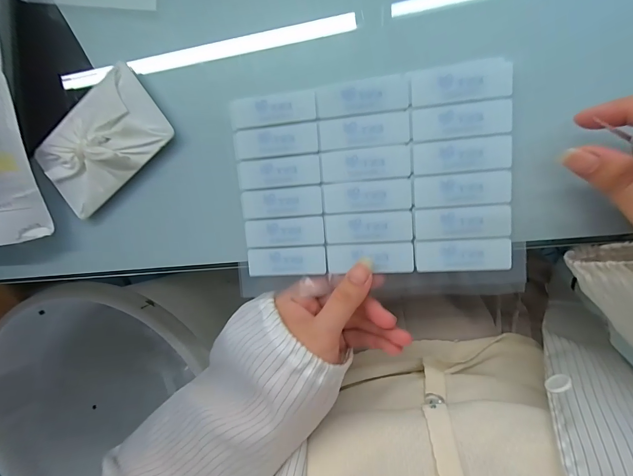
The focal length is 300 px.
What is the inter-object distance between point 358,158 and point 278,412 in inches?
6.86

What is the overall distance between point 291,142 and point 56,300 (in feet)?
2.171

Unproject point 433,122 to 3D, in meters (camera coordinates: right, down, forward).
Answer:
(0.077, -0.076, 0.199)

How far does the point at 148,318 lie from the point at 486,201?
0.505 meters

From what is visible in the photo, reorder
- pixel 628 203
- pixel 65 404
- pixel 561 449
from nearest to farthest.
pixel 628 203 < pixel 561 449 < pixel 65 404

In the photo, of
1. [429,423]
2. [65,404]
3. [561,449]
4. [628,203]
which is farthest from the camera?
[65,404]

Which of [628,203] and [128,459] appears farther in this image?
[128,459]

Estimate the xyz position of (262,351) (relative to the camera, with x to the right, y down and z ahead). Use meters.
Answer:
(-0.036, 0.076, 0.204)

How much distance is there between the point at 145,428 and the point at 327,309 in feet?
0.699

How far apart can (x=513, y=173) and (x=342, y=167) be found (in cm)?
11.1

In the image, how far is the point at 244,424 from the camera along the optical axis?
0.202m

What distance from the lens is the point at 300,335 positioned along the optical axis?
20.2 cm

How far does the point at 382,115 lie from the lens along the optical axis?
20.7cm

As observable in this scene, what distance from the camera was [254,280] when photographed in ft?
0.806

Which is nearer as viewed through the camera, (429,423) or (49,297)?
(429,423)

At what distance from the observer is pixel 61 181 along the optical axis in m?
0.256

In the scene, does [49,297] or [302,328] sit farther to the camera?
[49,297]

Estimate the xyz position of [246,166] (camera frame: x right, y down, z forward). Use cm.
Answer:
(-5.1, -5.3, 22.6)

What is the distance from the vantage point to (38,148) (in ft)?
0.837

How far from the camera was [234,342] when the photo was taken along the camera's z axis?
8.84 inches

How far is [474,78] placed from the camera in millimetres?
192

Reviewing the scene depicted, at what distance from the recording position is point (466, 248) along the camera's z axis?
20.4 cm
